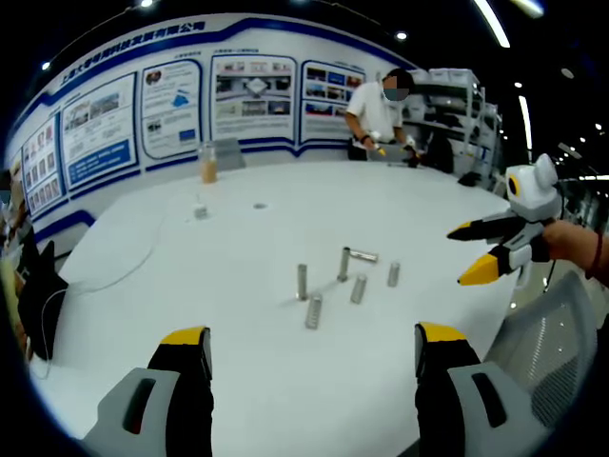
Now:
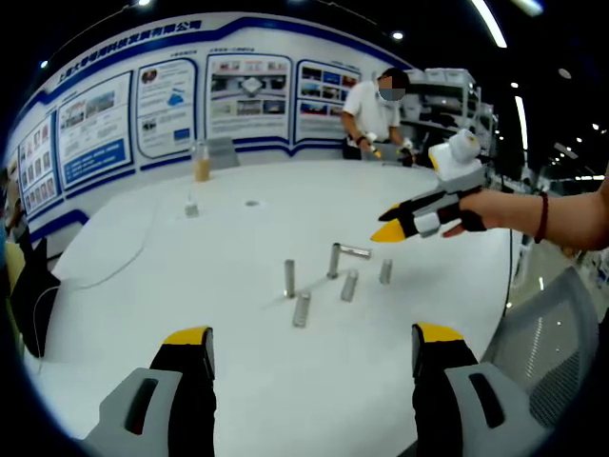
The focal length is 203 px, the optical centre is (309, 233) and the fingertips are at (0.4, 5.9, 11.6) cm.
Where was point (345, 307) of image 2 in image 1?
[354, 309]
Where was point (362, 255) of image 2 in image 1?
[369, 260]
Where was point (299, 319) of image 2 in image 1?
[312, 321]
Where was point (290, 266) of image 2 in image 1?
[303, 270]
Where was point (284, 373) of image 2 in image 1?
[296, 373]
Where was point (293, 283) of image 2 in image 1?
[305, 286]
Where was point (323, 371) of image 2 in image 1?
[333, 371]
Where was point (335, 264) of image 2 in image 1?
[345, 267]
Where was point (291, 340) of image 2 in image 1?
[302, 341]
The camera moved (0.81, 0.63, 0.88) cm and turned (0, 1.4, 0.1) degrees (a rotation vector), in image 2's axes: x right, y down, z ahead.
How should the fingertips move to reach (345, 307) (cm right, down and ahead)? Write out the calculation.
Match in image 1: (354, 309)
Lens distortion: small
Without the rotation = (354, 309) rotated by (0, -1.4, -0.1) degrees = (349, 309)
Parallax in x = 349 - 345 = 4 px, too small to triangulate
Depth by eye ≈ 25.4 cm
Right of the camera ≈ 4.9 cm
Down from the camera ≈ 9.9 cm
From the fingertips = (right, down, depth) - fingertips = (4.9, 9.9, 25.4) - (0.4, 5.9, 11.6) = (4.5, 4.0, 13.8) cm
Between the fingers? no
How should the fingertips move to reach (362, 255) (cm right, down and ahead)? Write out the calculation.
Match in image 1: (369, 260)
Lens distortion: small
Without the rotation = (369, 260) rotated by (0, -1.4, -0.1) degrees = (364, 260)
Parallax in y = 260 - 255 = 5 px, too small to triangulate
Depth by eye ≈ 36.0 cm
Right of the camera ≈ 9.7 cm
Down from the camera ≈ 4.0 cm
From the fingertips = (right, down, depth) - fingertips = (9.7, 4.0, 36.0) - (0.4, 5.9, 11.6) = (9.3, -1.9, 24.4) cm
Between the fingers? no
